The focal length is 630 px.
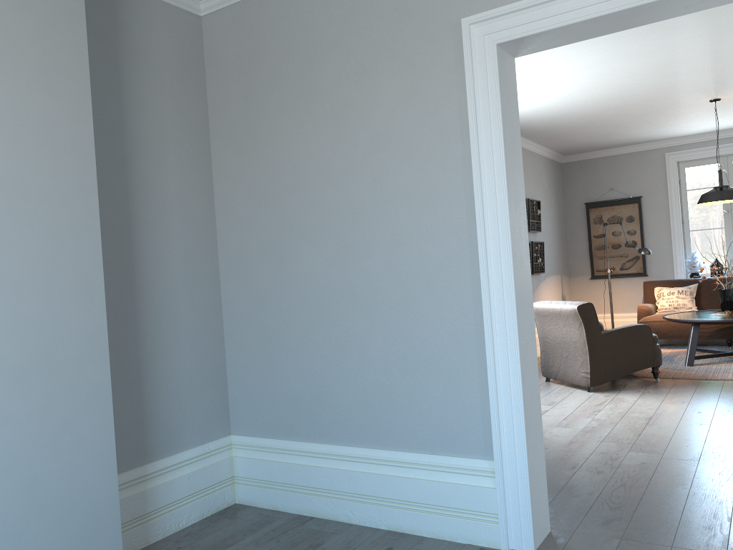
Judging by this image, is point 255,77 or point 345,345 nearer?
point 345,345

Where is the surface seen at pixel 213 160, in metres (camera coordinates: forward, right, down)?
(3.48, -0.84, -0.60)

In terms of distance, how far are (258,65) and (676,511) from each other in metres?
2.94

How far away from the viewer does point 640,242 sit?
900 centimetres

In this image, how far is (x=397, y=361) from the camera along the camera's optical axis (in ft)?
9.50

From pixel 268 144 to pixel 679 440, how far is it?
3075mm

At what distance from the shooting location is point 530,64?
5.01 metres

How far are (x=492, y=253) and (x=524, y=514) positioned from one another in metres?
1.07

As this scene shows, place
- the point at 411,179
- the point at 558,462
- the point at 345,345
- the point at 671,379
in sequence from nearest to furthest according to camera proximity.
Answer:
the point at 411,179 → the point at 345,345 → the point at 558,462 → the point at 671,379

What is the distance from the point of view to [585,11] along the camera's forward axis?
2395 mm

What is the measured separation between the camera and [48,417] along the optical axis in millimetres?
2322

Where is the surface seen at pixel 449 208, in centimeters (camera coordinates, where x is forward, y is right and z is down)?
(273, 36, -27)

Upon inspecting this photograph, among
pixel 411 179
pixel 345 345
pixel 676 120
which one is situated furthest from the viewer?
pixel 676 120

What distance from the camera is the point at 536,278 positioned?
26.9 ft

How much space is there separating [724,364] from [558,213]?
3.51 meters

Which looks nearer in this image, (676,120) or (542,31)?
(542,31)

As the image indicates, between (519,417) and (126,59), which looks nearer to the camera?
(519,417)

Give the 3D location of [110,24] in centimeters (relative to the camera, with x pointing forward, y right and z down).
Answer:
(299, -121, -116)

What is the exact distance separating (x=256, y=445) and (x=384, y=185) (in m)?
1.53

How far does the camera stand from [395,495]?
9.43 ft

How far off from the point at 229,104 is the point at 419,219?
131 centimetres

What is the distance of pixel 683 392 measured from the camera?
532cm

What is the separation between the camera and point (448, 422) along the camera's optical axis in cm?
277
